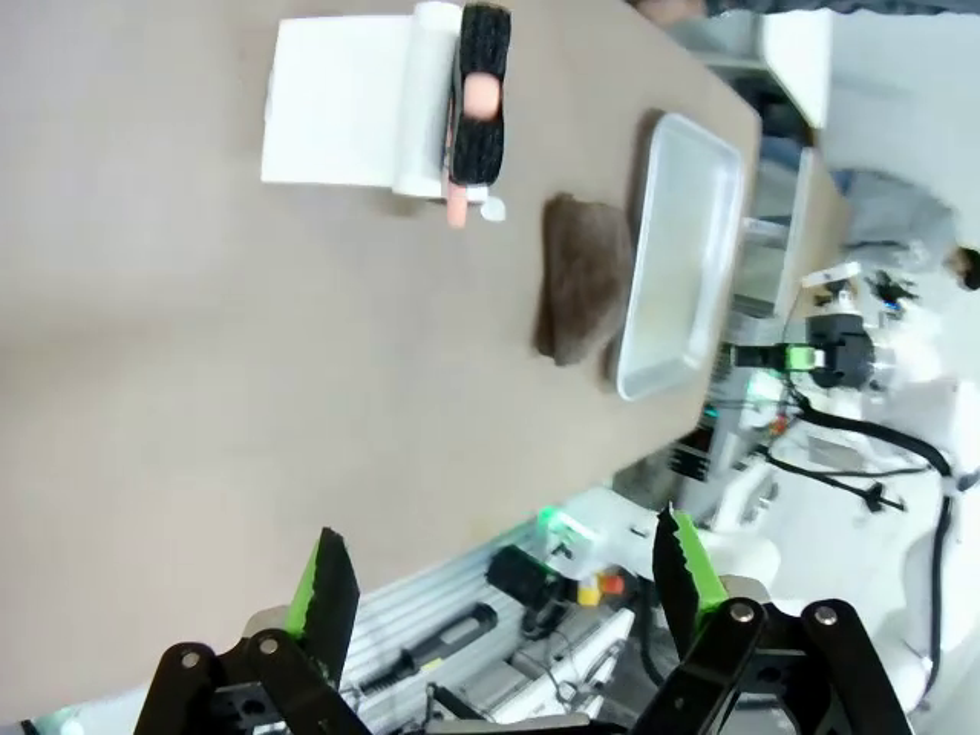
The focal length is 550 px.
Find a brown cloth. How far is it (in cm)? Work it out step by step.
Location: (587, 236)
Edge pixels: (581, 358), (590, 203)
Size in pixels = √((590 - 581)² + (358 - 203)²) = 155 px
True size ≈ 15.6 cm
Depth = focal length × true size / size in pixels = 550 × 15.6 / 155 = 55.4 cm
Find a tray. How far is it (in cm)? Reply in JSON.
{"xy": [692, 195], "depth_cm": 71.3}
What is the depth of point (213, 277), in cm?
29.1
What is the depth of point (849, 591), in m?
3.226
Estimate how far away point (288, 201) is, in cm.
31.1
